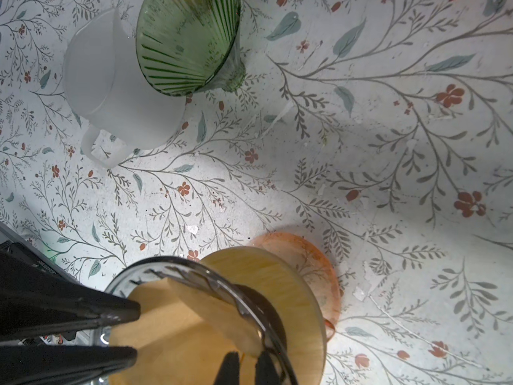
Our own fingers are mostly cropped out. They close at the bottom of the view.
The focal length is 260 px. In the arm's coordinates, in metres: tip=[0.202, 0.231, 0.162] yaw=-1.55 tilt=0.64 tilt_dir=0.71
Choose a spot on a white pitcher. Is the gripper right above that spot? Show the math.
White pitcher: at (109, 94)
Going straight down, the gripper lands at: (285, 319)
Offset right in the image: about -0.159 m
Offset up in the image: about 0.152 m
Image right, in the arm's axes = (cos(yaw), sin(yaw)) = (cos(-1.55), sin(-1.55)) = (0.021, -1.000)
Image up, in the arm's axes = (-sin(yaw), cos(yaw)) = (1.000, 0.021)
Move = offset right * image right + offset up * image up = -0.159 * (0.021, -1.000) + 0.152 * (1.000, 0.021) = (0.149, 0.162) m
Goal = tip + move = (0.202, 0.231) + (0.149, 0.162) = (0.351, 0.393) m
Length of the move = sqrt(0.149^2 + 0.162^2) = 0.220 m
Lined up (within 0.02 m)? 0.220 >= 0.02, so no
